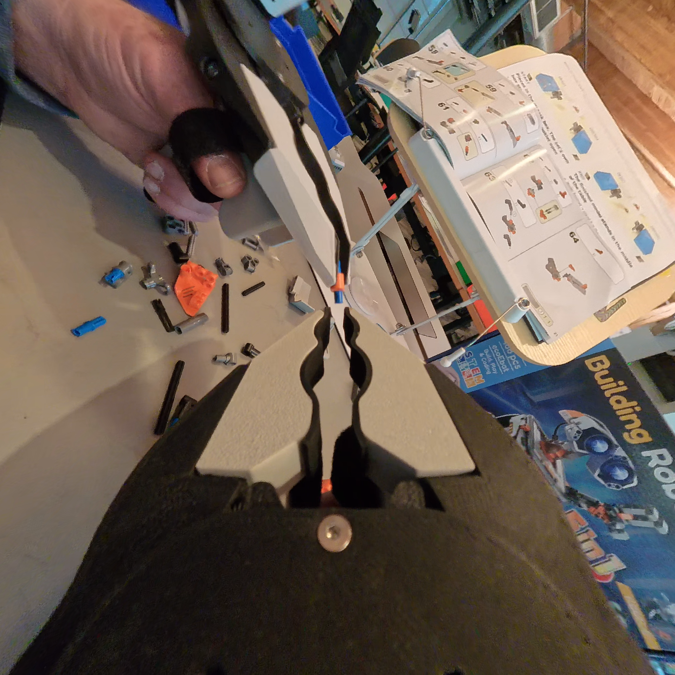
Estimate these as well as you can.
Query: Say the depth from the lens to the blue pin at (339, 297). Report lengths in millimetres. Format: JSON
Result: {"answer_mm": 154}
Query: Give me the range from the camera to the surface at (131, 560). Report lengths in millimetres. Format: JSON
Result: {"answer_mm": 49}
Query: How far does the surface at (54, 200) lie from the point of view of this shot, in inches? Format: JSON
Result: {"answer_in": 6.9}
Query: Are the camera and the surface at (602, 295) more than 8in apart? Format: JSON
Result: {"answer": true}
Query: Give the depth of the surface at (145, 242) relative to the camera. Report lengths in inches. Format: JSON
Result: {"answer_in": 8.2}
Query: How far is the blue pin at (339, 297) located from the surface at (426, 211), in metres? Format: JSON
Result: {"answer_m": 2.097}
